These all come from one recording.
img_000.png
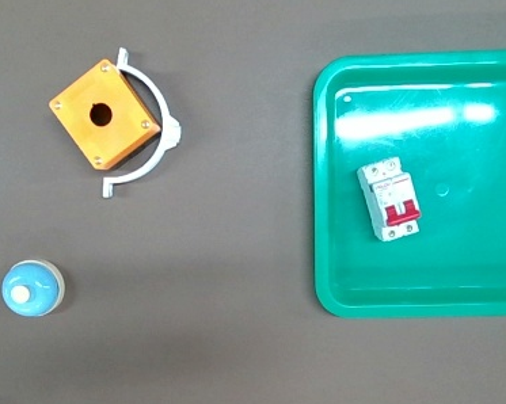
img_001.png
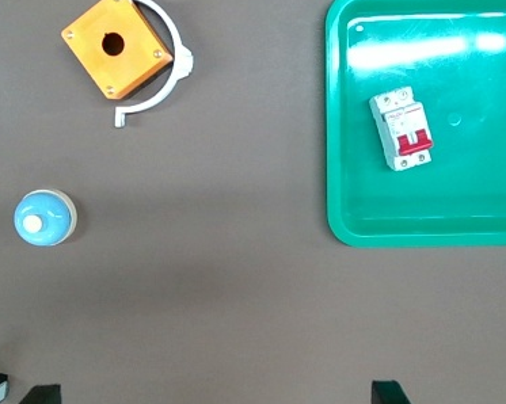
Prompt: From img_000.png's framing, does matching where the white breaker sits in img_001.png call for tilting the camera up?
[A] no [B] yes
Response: [A] no

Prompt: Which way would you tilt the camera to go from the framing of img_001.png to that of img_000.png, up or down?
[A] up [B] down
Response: [A] up

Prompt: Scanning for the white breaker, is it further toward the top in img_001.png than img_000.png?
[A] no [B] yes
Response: [B] yes

